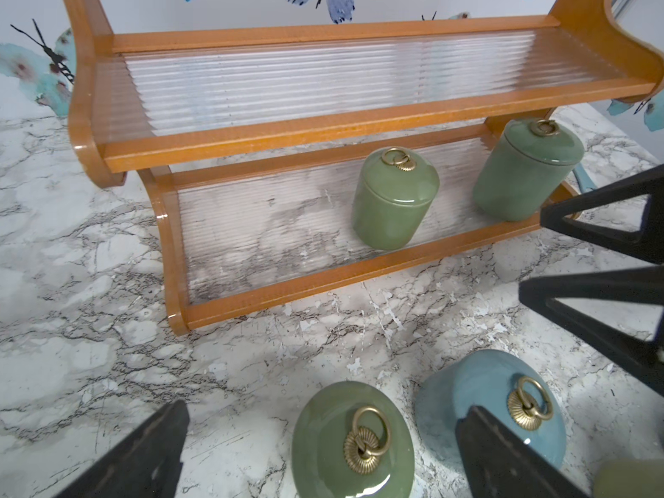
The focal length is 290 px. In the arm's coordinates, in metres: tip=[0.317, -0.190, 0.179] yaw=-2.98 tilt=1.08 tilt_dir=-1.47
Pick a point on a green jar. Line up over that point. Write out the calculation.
Green jar: pixel (353, 440)
Where the gripper would land: (302, 438)
Error right in the image: about 0.028 m
Error up in the image: about -0.002 m
Image right, in the arm's axes = (cos(yaw), sin(yaw)) = (cos(-2.98), sin(-2.98)) = (-0.987, -0.161)
Image up, in the arm's axes = (-sin(yaw), cos(yaw)) = (0.161, -0.987)
Move = error right * image right + error up * image up = 0.028 * (-0.987, -0.161) + (-0.002) * (0.161, -0.987) = (-0.028, -0.003) m
New position = tip + move = (0.317, -0.190) + (-0.028, -0.003) = (0.289, -0.193) m
Length of the move = sqrt((-0.028)^2 + (-0.003)^2) = 0.028 m
Lined up already (within 0.02 m)? 0.028 >= 0.02, so no
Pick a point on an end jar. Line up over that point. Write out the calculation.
End jar: pixel (525, 170)
Where the gripper would land: (302, 438)
Error right in the image: about 0.226 m
Error up in the image: about 0.224 m
Image right, in the arm's axes = (cos(yaw), sin(yaw)) = (cos(-2.98), sin(-2.98)) = (-0.987, -0.161)
Image up, in the arm's axes = (-sin(yaw), cos(yaw)) = (0.161, -0.987)
Move = error right * image right + error up * image up = 0.226 * (-0.987, -0.161) + 0.224 * (0.161, -0.987) = (-0.187, -0.257) m
New position = tip + move = (0.317, -0.190) + (-0.187, -0.257) = (0.130, -0.447) m
Length of the move = sqrt((-0.187)^2 + (-0.257)^2) = 0.318 m
Lined up already (within 0.02 m)? 0.318 >= 0.02, so no
